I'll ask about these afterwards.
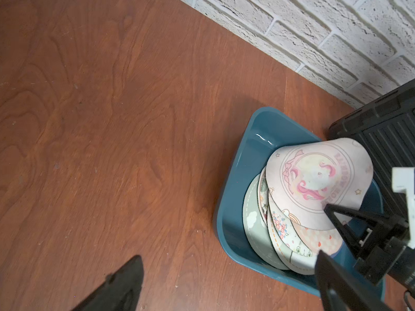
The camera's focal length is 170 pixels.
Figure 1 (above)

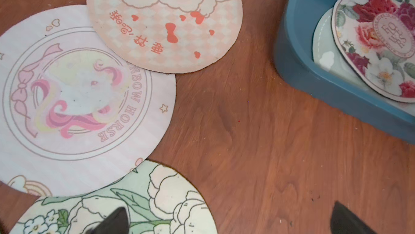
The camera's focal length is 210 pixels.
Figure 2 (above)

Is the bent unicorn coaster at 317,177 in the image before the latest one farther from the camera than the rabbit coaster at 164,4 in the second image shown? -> Yes
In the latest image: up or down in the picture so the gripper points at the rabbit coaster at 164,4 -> Up
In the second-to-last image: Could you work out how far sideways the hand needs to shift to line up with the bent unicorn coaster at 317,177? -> Right by 0.155 m
